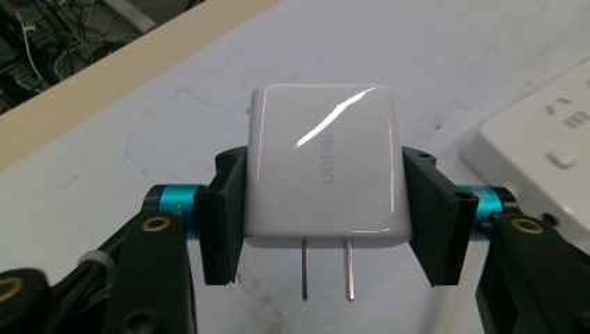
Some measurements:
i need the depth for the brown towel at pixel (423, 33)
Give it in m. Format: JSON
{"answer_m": null}
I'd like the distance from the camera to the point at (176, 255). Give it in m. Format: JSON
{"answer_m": 0.061}
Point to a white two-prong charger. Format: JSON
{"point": [323, 167]}
